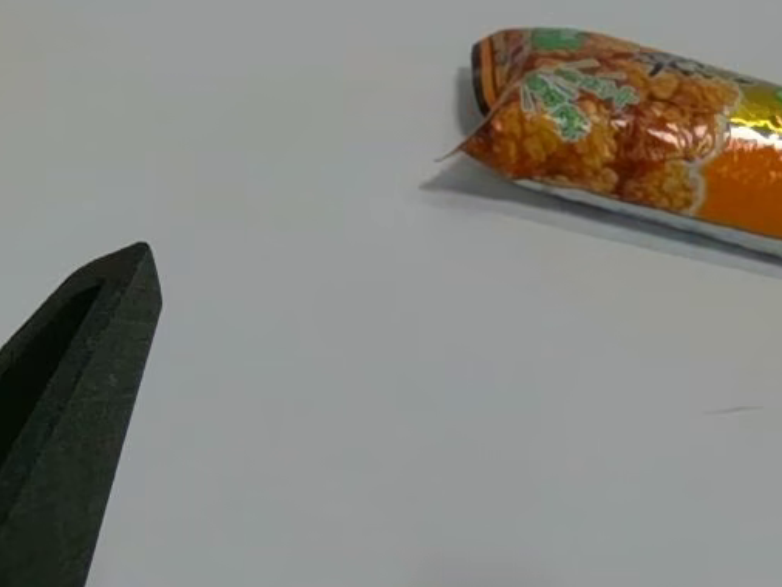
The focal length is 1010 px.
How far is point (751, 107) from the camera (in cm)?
34.3
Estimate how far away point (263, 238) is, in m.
0.310
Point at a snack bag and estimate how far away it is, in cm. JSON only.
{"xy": [651, 136], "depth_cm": 33.3}
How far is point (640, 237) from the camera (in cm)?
35.1
